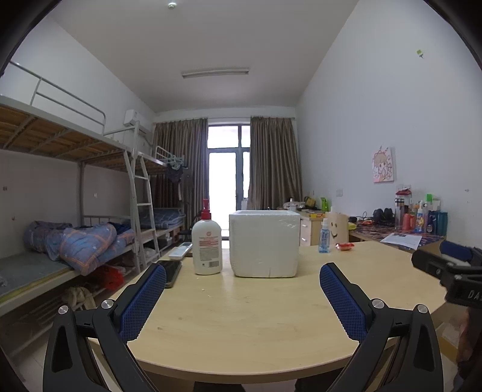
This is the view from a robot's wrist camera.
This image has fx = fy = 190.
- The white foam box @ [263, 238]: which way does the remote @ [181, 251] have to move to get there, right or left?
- Right
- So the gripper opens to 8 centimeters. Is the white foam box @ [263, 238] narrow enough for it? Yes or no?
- No
